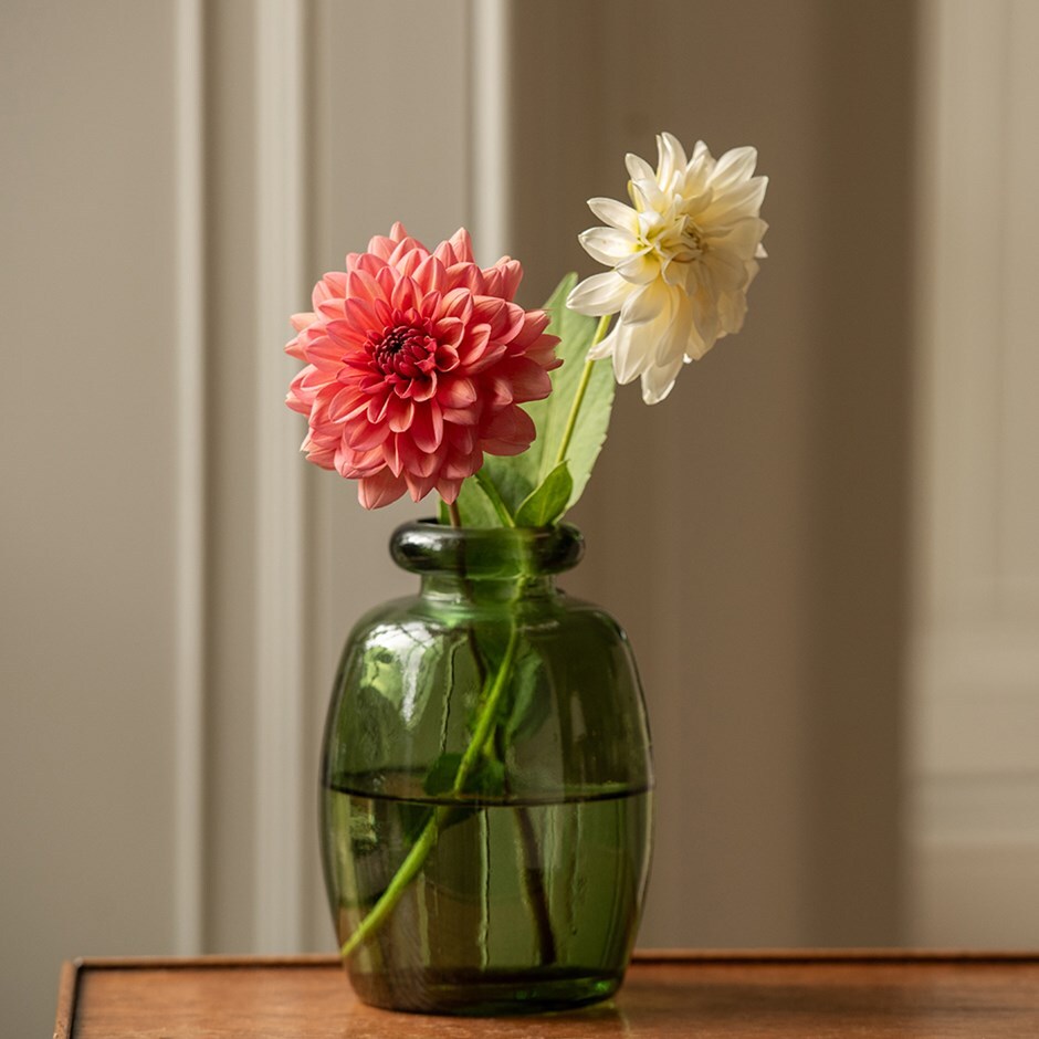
estimated width of the green glass vase near (486, 782): 13.2 cm
the pink dahlia flower near (418, 367) grasp width: 10.2 cm
the white dahlia flower near (673, 260) or the green glass vase near (486, 782) larger: the green glass vase
real length of the flower bouquet near (492, 631): 36.2 cm
Euclidean the pink dahlia flower near (418, 367)–the green glass vase near (486, 782): 17.1 cm
spatial distance the white dahlia flower near (673, 260) to the flower bouquet near (492, 631): 16.7 cm
